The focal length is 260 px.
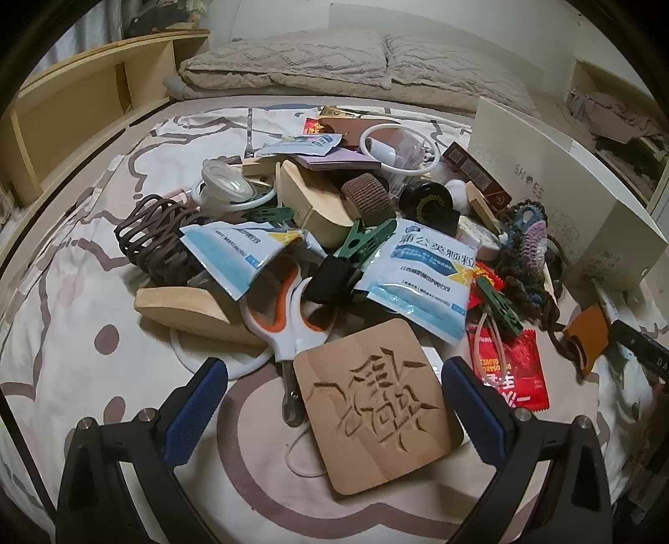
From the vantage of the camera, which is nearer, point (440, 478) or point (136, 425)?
point (136, 425)

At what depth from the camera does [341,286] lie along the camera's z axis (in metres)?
0.136

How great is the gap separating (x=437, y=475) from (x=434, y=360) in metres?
0.062

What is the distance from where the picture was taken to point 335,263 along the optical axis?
0.460 feet

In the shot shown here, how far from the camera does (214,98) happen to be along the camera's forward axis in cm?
55.2

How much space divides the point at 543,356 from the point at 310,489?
171 mm

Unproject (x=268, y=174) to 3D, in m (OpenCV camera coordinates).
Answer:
(-0.058, -0.097, 0.213)

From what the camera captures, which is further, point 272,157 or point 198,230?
point 272,157

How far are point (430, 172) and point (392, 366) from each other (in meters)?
0.189

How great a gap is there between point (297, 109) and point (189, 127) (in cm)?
20.7

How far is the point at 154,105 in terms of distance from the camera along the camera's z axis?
0.518 m

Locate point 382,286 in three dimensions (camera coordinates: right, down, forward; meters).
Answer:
(0.027, 0.002, 0.135)

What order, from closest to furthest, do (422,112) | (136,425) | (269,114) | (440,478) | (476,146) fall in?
(136,425), (440,478), (476,146), (269,114), (422,112)

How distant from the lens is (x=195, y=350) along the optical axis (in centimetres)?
12.7

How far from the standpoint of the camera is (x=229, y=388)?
0.116 m

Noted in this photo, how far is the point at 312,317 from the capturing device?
5.60 inches

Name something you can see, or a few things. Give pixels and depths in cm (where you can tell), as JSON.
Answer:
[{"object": "blue-and-white medicine sachet", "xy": [422, 271], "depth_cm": 14.1}, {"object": "patterned bed sheet", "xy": [62, 314]}, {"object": "carved character", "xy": [379, 423], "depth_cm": 9.4}]

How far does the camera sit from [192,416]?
0.072m
